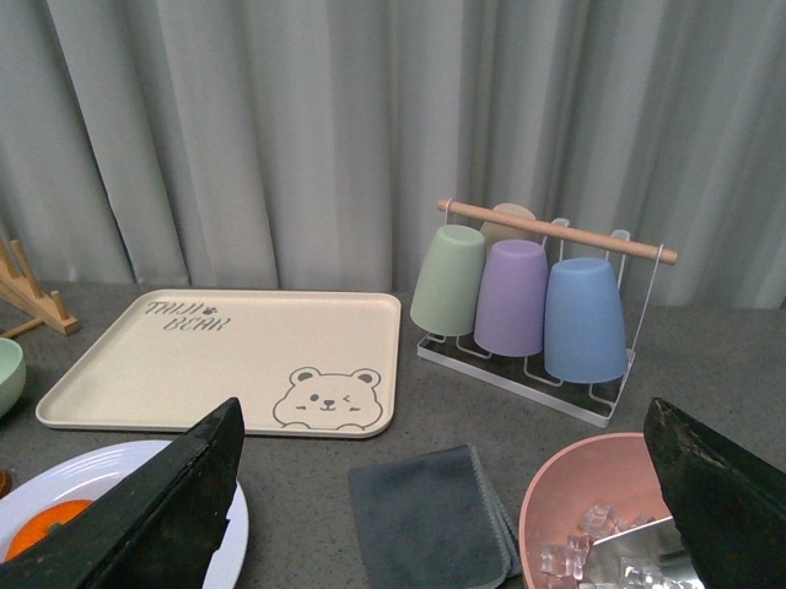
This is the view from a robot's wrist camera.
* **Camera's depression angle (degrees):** 29
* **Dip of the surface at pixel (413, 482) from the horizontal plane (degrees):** 6
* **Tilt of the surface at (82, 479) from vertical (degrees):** 63
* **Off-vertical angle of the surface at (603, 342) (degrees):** 19
